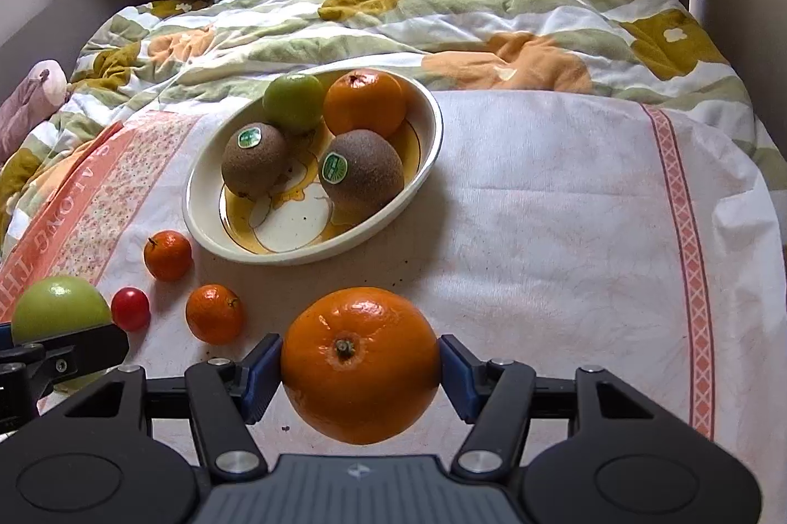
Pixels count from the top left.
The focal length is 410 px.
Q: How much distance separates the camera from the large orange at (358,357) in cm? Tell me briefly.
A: 11 cm or so.
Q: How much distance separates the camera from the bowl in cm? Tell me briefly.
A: 29 cm or so.
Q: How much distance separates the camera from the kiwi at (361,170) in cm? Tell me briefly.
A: 24 cm or so.
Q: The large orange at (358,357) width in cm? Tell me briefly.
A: I'd say 5 cm.
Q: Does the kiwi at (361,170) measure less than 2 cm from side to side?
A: no
